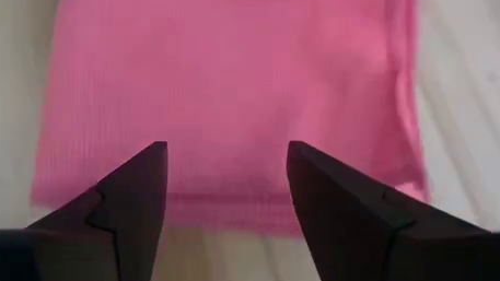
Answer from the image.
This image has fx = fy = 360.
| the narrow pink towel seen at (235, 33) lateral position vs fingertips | right 0.005 m |
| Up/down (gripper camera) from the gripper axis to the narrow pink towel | up |
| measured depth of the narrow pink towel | 0.154 m |
